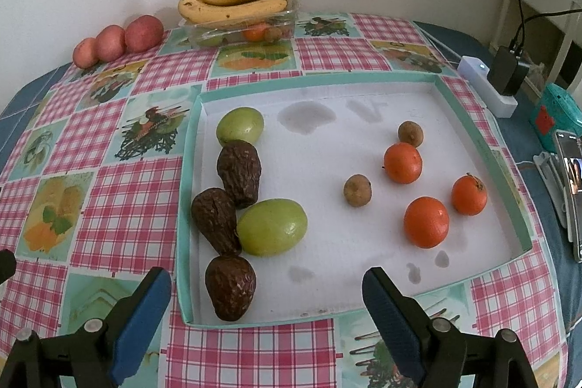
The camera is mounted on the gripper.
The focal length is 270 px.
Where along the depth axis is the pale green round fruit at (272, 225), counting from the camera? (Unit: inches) 7.1 in
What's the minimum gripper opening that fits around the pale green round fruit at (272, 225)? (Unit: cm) 4.9 cm
